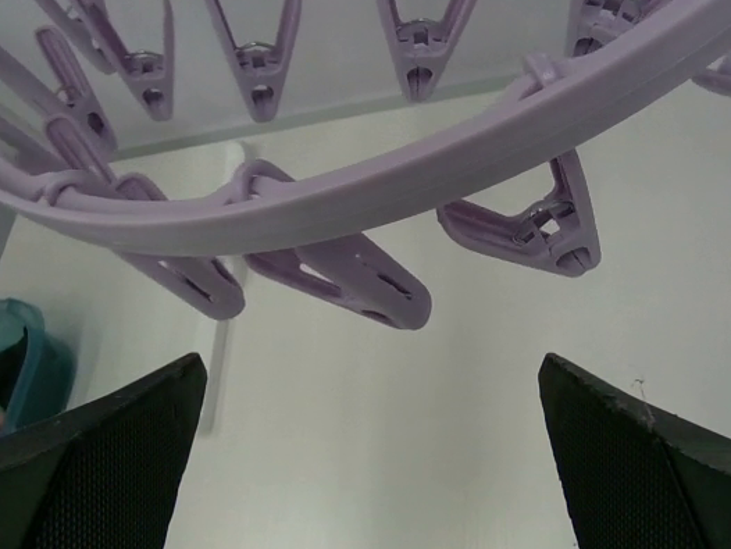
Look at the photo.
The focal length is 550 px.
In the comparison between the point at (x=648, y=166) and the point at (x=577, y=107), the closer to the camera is the point at (x=577, y=107).
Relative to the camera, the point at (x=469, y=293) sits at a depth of 536 mm.
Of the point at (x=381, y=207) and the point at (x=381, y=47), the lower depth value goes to the point at (x=381, y=207).
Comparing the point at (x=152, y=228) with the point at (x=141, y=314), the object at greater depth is the point at (x=141, y=314).
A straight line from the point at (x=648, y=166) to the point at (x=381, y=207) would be 503 mm long.
